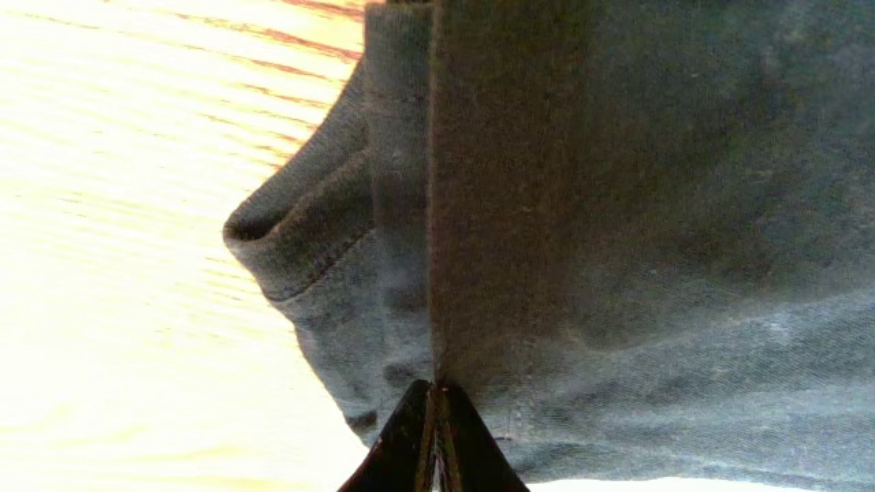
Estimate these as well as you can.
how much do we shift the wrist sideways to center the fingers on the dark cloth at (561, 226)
About 1 in right, I think.
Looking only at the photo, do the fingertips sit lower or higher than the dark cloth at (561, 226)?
The fingertips are lower in the photo.
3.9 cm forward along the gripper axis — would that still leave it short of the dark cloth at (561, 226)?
no
